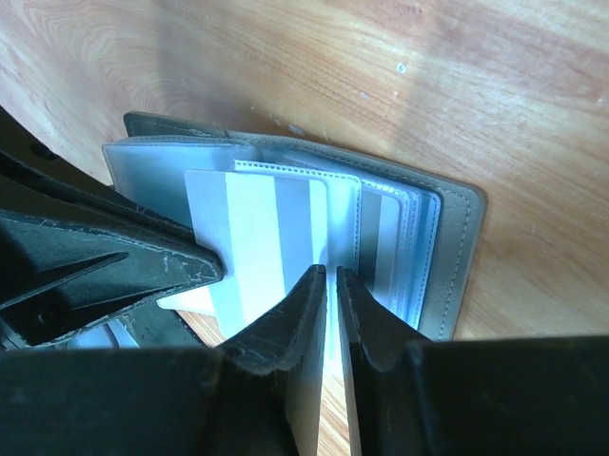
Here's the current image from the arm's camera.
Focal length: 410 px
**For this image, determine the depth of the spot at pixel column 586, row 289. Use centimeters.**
around 10.3 cm

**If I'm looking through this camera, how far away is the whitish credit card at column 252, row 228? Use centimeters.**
around 15.8 cm

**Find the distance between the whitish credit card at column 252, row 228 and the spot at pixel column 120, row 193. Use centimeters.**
around 6.6 cm

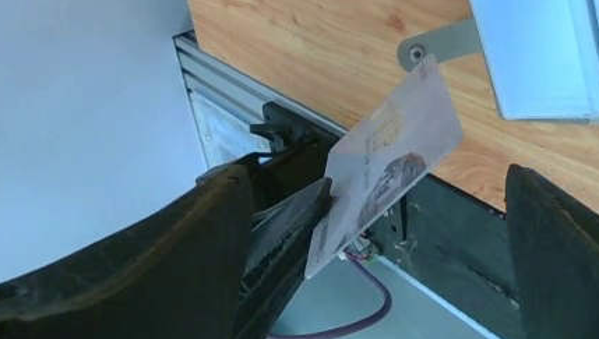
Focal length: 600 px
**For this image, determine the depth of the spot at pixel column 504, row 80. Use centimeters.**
around 31.4 cm

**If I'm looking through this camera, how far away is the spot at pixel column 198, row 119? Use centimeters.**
around 81.2 cm

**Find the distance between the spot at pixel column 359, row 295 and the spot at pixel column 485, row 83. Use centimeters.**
around 34.1 cm

